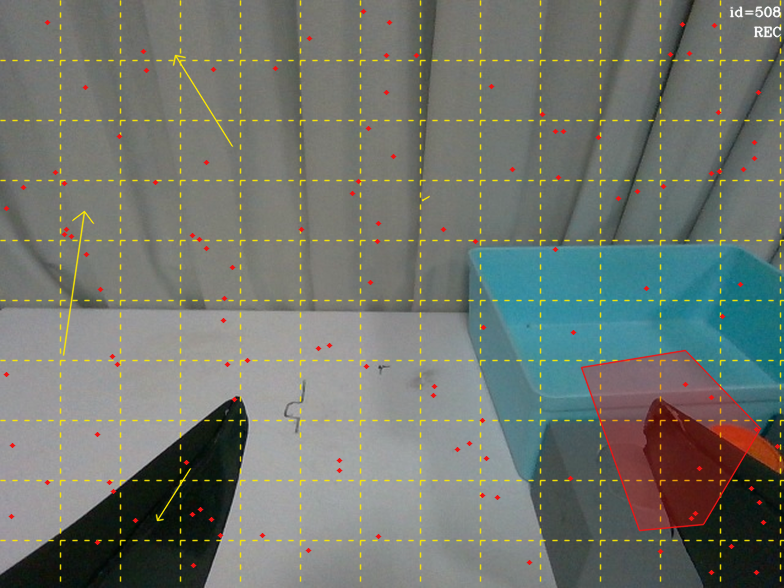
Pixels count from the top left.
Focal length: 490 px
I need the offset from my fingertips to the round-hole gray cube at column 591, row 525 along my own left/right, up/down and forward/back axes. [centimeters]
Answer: 10.4 cm right, then 17.8 cm down, then 9.7 cm forward
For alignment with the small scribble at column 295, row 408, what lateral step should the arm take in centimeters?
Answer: 10.0 cm left
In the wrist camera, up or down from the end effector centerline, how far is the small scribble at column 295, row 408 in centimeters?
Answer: 25.3 cm down
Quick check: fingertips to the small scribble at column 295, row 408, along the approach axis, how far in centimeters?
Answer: approximately 27.6 cm
